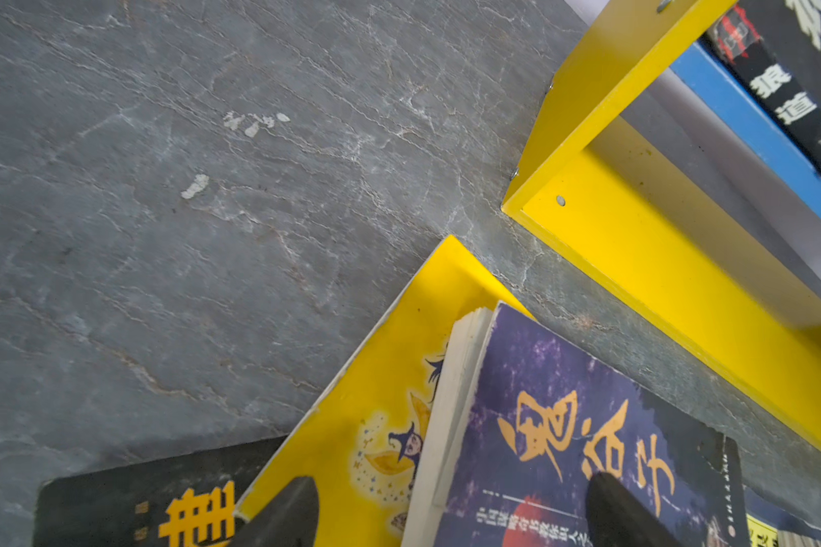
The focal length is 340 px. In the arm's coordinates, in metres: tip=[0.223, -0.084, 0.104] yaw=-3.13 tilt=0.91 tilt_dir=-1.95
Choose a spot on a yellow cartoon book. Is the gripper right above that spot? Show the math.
Yellow cartoon book: pixel (352, 444)
Going straight down, the gripper lands at: (381, 478)
Offset right in the picture ≈ -0.013 m
Offset up in the picture ≈ 0.013 m
Picture right, in the arm's axes = (cos(yaw), sin(yaw)) = (cos(-3.13), sin(-3.13)) = (-1.000, -0.012)
Picture up, in the arm's axes = (-sin(yaw), cos(yaw)) = (0.012, -1.000)
Move = offset right × picture right + offset up × picture up = -0.013 × (-1.000, -0.012) + 0.013 × (0.012, -1.000) = (0.013, -0.013) m
Goal = tip + move = (0.223, -0.084) + (0.013, -0.013) = (0.236, -0.097) m
Distance to move = √(0.013² + (-0.013)²) = 0.018 m
Lined up (within 0.02 m)? 0.018 < 0.02, so yes
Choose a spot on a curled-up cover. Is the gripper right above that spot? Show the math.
Curled-up cover: pixel (563, 418)
Going straight down, the gripper lands at: (381, 478)
Offset right in the picture ≈ 0.075 m
Offset up in the picture ≈ 0.022 m
Picture right, in the arm's axes = (cos(yaw), sin(yaw)) = (cos(-3.13), sin(-3.13)) = (-1.000, -0.012)
Picture up, in the arm's axes = (-sin(yaw), cos(yaw)) = (0.012, -1.000)
Move = offset right × picture right + offset up × picture up = 0.075 × (-1.000, -0.012) + 0.022 × (0.012, -1.000) = (-0.075, -0.023) m
Goal = tip + move = (0.223, -0.084) + (-0.075, -0.023) = (0.148, -0.107) m
Distance to move = √((-0.075)² + (-0.023)²) = 0.078 m
Lined up (within 0.02 m)? 0.078 ≥ 0.02, so no
